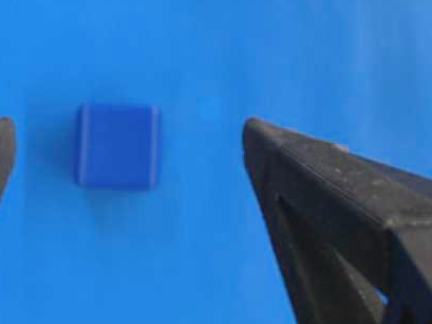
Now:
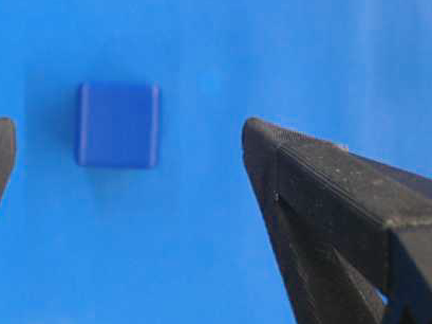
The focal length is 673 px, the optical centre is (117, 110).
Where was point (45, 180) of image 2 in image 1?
[43, 204]
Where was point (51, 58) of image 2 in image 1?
[51, 83]
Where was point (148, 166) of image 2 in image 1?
[148, 186]
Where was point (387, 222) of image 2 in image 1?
on the gripper
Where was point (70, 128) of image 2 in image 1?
[69, 152]
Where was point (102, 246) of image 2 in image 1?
[100, 271]
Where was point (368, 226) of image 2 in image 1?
on the gripper
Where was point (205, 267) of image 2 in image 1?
[204, 294]
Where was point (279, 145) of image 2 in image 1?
on the gripper
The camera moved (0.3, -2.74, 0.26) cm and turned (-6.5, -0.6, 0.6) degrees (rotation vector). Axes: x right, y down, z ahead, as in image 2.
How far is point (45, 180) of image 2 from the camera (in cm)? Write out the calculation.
Same point in image 1: (43, 204)
Lens distortion: small
With the camera's turn undone = (43, 204) rotated by (6.5, 0.6, -0.6) degrees = (51, 128)
Shift in y = 128 - 180 = -52 px
Pixels from centre = 128 - 110 = 18 px
Depth = (focal length * move down - pixels from centre * move ahead) / shift = (673 * (-2.74) - 18 * 0.26) / (-52) = (-1844.02 - 4.68) / (-52) = -1848.7 / (-52) = 35.6 cm
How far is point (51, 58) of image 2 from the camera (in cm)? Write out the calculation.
Same point in image 1: (51, 83)
Lens distortion: small
With the camera's turn undone = (51, 83) rotated by (6.5, 0.6, -0.6) degrees = (57, 7)
Shift in y = 7 - 58 = -51 px
Pixels from centre = 7 - 110 = -103 px
Depth = (focal length * move down - pixels from centre * move ahead) / shift = (673 * (-2.74) - (-103) * 0.26) / (-51) = (-1844.02 - (-26.78)) / (-51) = -1817.24 / (-51) = 35.6 cm
